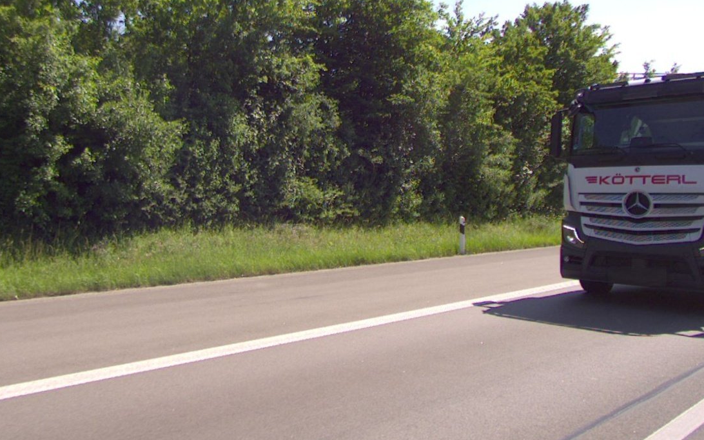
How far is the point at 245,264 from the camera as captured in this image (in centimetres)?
1260

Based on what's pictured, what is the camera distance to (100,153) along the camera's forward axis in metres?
13.3

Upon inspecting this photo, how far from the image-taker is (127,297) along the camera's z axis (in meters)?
9.33

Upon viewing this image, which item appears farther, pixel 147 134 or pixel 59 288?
pixel 147 134

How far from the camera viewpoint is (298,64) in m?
19.6

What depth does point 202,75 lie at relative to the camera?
55.4ft

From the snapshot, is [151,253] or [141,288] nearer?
[141,288]

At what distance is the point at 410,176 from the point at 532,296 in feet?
43.6

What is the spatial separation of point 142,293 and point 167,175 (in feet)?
19.5

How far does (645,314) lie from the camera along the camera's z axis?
9052mm

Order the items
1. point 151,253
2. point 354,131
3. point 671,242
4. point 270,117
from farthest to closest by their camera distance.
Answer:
point 354,131 → point 270,117 → point 151,253 → point 671,242

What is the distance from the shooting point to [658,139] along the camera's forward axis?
11066 mm

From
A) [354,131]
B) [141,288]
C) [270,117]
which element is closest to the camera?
[141,288]

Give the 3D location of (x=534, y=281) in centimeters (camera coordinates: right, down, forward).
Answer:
(319, 105, 1223)

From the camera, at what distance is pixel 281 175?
17943mm

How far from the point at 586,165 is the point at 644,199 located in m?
0.92

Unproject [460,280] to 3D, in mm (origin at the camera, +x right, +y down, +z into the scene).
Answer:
(1901, 1053, 12091)

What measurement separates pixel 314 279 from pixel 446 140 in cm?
1493

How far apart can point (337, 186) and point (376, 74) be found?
5772mm

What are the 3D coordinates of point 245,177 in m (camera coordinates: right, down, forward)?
(-2.89, -1.09, 17.15)

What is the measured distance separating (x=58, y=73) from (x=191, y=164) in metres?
4.39

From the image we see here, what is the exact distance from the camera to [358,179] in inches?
860

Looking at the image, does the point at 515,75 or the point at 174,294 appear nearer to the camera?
the point at 174,294
